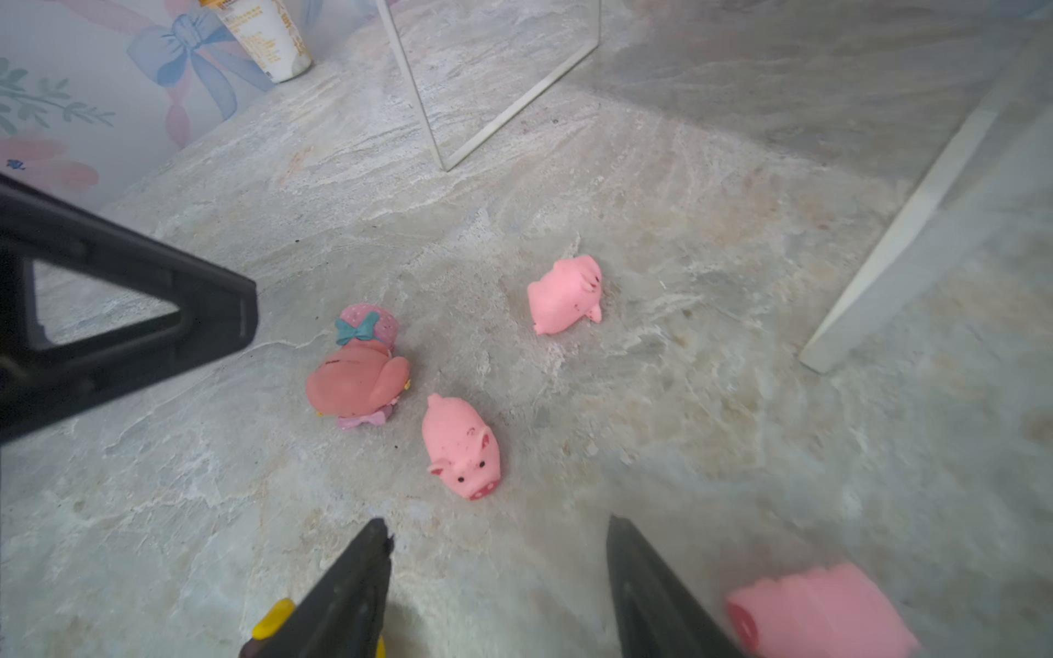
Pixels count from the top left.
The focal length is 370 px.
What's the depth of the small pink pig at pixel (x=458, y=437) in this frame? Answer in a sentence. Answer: Relative to the camera, the small pink pig at pixel (x=458, y=437) sits at a depth of 17.1 cm.
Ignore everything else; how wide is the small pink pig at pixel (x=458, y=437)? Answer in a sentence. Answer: Edge to edge, the small pink pig at pixel (x=458, y=437) spans 3.2 cm.
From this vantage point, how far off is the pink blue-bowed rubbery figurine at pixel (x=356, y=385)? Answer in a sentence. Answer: The estimated depth of the pink blue-bowed rubbery figurine at pixel (x=356, y=385) from the camera is 19.0 cm.
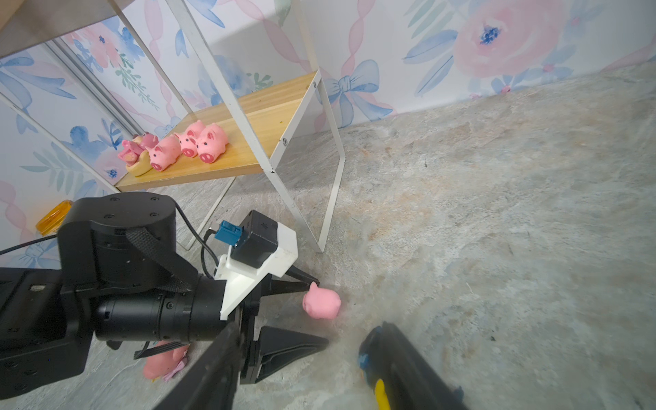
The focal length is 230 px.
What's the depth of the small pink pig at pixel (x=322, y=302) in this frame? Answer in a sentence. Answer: Relative to the camera, the small pink pig at pixel (x=322, y=302) sits at a depth of 25.4 cm.
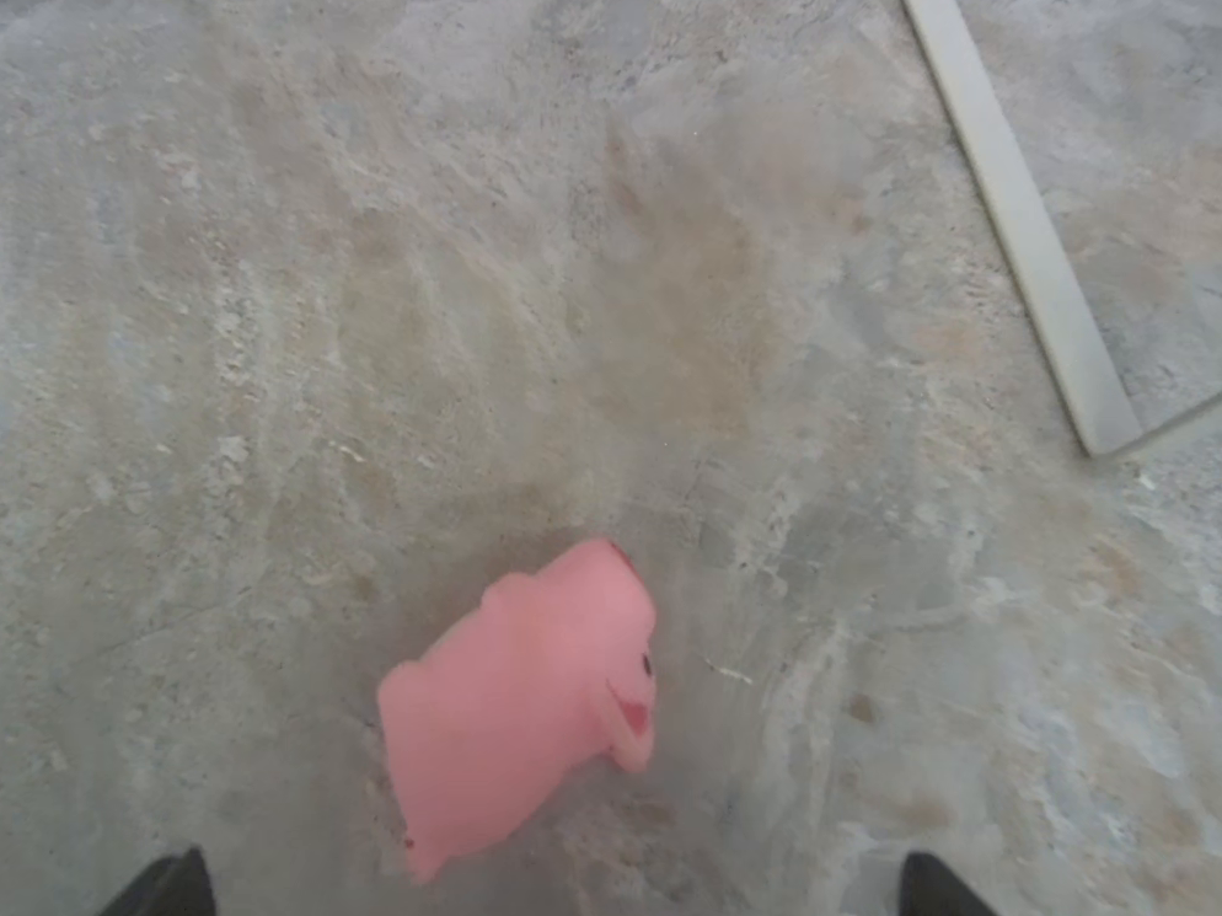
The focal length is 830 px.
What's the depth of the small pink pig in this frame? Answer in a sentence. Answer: Relative to the camera, the small pink pig sits at a depth of 11.3 cm.
